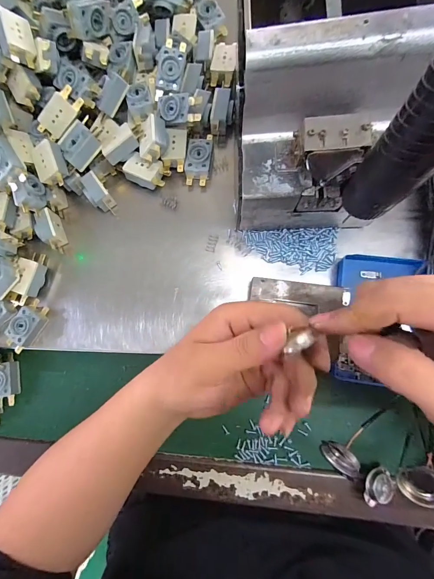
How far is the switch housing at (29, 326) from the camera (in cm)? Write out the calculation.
Edge pixels: (48, 308), (16, 353)
True size ≈ 6.0 cm
Apparent size = √((48 - 16)² + (353 - 308)²) = 55 px
Focal length ≈ 300 px
Distance from the camera = focal length × true size / apparent size = 300 × 6.0 / 55 = 32.7 cm
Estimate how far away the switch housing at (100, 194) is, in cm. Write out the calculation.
Edge pixels: (83, 175), (112, 213)
True size ≈ 5.3 cm
Apparent size = √((112 - 83)² + (213 - 175)²) = 48 px
Distance from the camera = focal length × true size / apparent size = 300 × 5.3 / 48 = 33.1 cm
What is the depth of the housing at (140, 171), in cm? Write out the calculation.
Edge pixels: (122, 168), (164, 183)
True size ≈ 4.9 cm
Apparent size = √((164 - 122)² + (183 - 168)²) = 45 px
Distance from the camera = focal length × true size / apparent size = 300 × 4.9 / 45 = 32.7 cm
